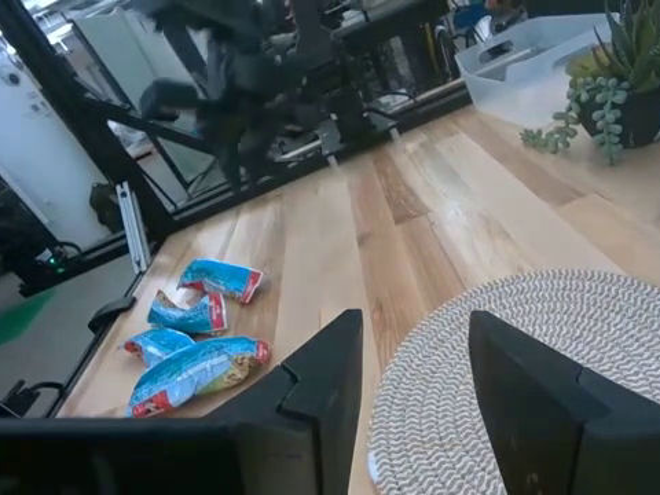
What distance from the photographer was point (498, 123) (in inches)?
22.53

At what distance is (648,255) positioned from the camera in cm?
27.3

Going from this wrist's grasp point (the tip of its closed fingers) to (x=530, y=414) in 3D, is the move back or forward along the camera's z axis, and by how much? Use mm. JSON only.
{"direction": "back", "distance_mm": 38}

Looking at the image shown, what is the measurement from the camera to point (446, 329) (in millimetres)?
290

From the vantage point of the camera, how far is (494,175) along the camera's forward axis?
45.8 cm

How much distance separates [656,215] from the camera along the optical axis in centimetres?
29.9

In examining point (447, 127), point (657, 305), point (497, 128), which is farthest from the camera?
point (447, 127)

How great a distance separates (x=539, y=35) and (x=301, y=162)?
41.3 cm

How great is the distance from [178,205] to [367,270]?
1.668ft

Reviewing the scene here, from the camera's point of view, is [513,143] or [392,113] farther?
[392,113]

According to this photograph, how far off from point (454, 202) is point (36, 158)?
4.22 metres

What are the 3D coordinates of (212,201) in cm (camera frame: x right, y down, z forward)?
(-19.3, -7.7, 76.8)

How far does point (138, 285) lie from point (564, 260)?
1.799ft

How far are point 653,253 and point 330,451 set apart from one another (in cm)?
29.6

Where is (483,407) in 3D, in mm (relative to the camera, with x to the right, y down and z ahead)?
(33, 34, 92)

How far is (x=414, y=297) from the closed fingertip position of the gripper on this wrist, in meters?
0.24

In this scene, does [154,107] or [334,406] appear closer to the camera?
[334,406]

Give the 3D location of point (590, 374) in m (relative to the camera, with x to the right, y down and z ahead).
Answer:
(0.042, 0.020, 0.067)

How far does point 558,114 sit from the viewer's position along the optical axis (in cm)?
42.2

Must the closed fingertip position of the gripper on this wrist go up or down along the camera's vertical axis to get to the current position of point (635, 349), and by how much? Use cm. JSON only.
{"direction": "down", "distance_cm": 3.4}

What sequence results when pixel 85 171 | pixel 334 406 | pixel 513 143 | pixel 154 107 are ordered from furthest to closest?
pixel 85 171 > pixel 513 143 > pixel 154 107 > pixel 334 406

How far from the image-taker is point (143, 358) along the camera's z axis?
0.44m

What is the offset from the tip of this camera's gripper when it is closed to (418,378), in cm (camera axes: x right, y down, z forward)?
(3.3, 6.0, 15.9)

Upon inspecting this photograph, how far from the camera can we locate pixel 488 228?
38.2cm

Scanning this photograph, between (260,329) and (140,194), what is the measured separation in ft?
1.46

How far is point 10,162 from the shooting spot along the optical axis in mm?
3696

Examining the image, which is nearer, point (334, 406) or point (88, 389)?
point (334, 406)
